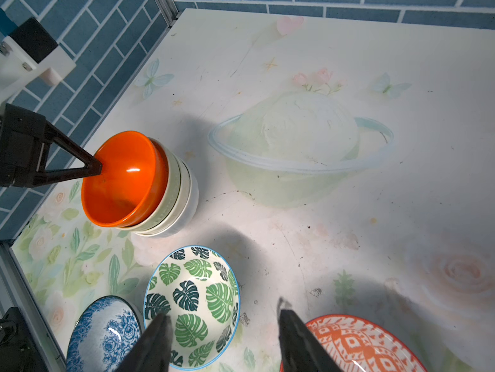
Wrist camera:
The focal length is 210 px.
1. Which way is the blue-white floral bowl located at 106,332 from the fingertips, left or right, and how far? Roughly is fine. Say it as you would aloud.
sixteen centimetres left
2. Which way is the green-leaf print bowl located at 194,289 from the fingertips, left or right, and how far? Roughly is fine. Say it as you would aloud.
four centimetres left
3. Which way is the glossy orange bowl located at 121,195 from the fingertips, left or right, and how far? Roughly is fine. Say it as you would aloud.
fourteen centimetres left
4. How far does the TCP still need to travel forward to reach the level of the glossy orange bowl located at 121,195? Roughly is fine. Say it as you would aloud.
twenty-one centimetres
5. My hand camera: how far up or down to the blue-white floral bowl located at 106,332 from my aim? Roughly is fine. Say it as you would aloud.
twenty-one centimetres down
